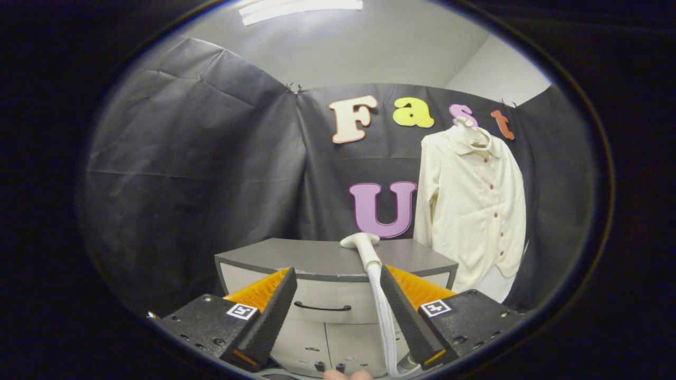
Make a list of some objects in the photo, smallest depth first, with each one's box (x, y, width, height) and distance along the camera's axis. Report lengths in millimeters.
1. cream button-up shirt: [414, 126, 112, 166], 384 mm
2. purple letter s: [449, 104, 30, 23], 764 mm
3. purple letter U: [350, 182, 67, 56], 794 mm
4. yellow letter a: [393, 97, 41, 31], 797 mm

